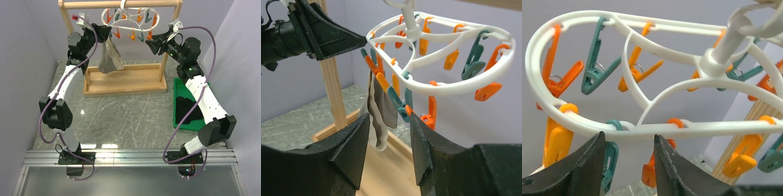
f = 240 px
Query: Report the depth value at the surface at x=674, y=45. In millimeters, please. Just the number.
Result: 498
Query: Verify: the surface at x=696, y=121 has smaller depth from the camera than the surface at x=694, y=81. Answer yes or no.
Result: No
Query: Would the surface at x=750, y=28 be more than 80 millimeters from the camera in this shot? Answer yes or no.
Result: Yes
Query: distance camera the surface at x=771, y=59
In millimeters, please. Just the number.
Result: 732
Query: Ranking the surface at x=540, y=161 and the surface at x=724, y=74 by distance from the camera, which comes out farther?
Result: surface at x=540, y=161
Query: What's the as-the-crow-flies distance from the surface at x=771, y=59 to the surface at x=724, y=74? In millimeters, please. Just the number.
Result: 605
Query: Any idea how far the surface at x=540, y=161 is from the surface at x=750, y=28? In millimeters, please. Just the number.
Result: 416
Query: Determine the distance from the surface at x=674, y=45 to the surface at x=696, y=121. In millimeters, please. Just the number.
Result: 337
